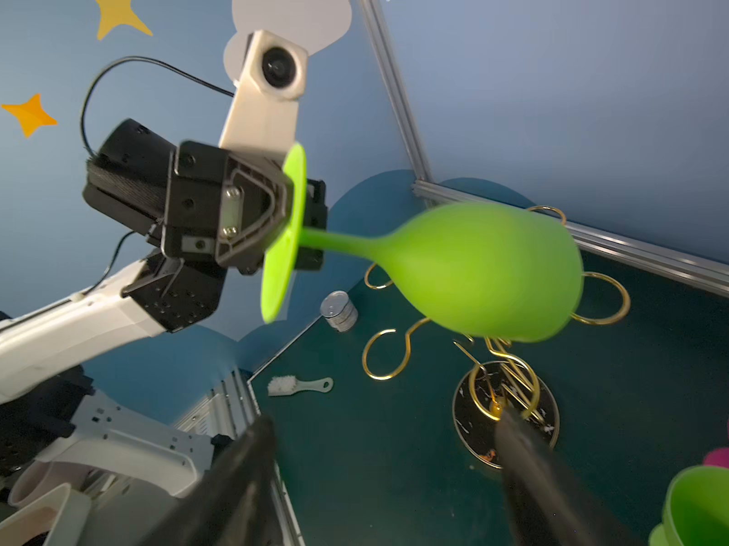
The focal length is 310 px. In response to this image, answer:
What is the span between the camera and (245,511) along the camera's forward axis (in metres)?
0.083

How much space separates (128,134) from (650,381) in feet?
2.227

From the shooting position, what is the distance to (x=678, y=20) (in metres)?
0.317

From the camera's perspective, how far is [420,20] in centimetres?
59.5

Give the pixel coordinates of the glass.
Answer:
[485, 270]

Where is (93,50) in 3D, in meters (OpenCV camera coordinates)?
(-0.442, -0.342, 0.501)

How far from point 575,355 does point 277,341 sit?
714mm

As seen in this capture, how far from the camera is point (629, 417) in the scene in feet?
1.400

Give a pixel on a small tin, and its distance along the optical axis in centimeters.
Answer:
(340, 310), 74.7 centimeters

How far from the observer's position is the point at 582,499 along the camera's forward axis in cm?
6.3

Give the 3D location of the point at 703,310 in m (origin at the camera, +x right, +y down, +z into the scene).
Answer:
(0.535, 0.057, 0.460)

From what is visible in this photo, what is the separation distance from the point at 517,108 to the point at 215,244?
58.8cm

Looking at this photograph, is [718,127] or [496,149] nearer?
[718,127]

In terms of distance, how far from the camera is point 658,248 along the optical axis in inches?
18.72

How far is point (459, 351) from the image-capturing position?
0.605m

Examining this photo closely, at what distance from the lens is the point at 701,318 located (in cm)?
45.6

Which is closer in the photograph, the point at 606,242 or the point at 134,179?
the point at 134,179

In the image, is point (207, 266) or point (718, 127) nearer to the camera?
point (207, 266)

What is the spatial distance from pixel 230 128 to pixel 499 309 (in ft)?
0.624
